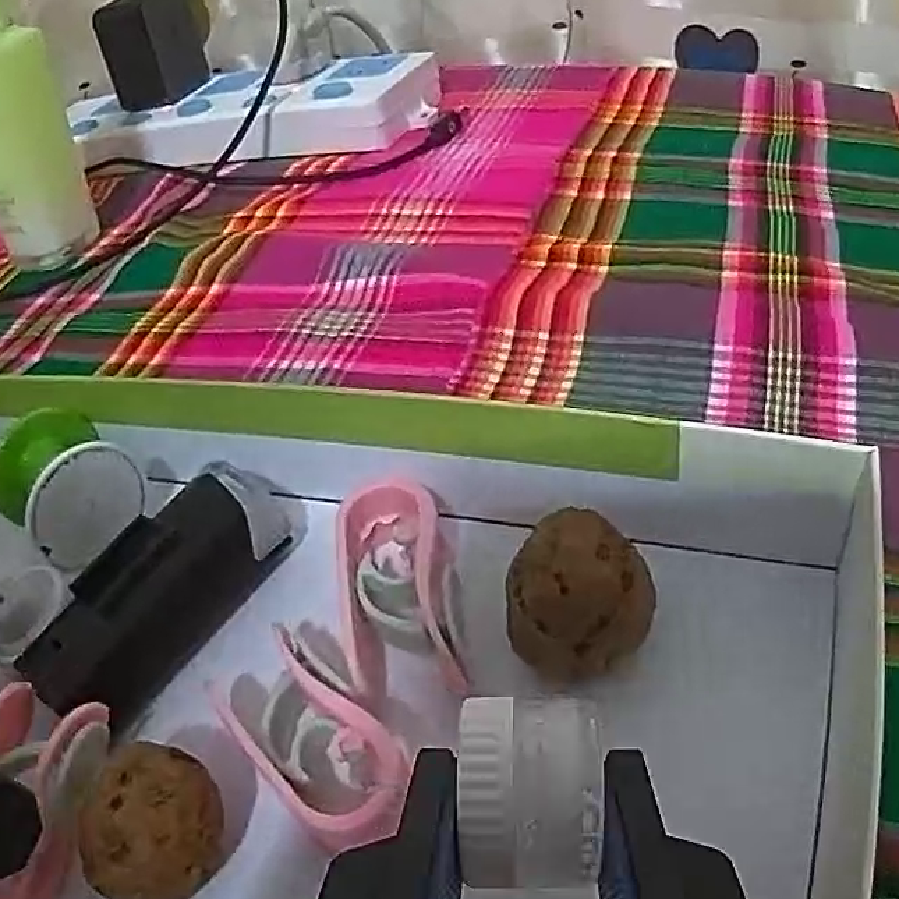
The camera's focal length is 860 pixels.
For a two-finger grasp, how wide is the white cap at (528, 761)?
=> around 1.8cm
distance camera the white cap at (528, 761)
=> around 10.5cm
